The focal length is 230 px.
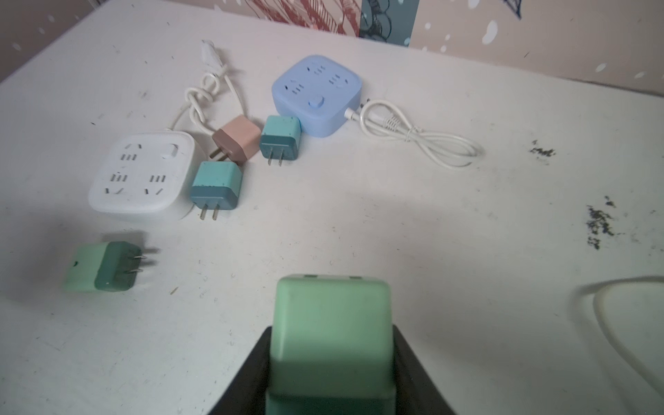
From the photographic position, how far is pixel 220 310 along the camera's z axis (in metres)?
0.217

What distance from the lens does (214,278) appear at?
229mm

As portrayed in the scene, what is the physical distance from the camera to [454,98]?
1.062 feet

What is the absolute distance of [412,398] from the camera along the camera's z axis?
0.212ft

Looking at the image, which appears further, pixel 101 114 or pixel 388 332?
pixel 101 114

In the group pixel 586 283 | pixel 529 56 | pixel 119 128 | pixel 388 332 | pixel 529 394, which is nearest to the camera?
pixel 388 332

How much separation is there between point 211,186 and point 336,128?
161 mm

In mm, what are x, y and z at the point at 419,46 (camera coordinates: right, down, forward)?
(149, -249, 393)

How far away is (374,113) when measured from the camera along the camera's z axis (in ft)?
0.972

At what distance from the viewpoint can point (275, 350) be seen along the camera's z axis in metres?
0.075

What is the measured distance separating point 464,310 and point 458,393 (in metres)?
0.061

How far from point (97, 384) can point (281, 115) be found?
0.305 meters

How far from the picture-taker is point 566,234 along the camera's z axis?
241mm

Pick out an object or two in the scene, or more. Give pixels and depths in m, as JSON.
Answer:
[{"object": "light green plug", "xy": [330, 341], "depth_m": 0.075}]

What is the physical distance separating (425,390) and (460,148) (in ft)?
0.934

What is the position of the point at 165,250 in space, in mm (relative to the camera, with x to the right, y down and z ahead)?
(-172, 46, 242)

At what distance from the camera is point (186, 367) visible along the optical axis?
0.199 m

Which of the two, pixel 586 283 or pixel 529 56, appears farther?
pixel 529 56
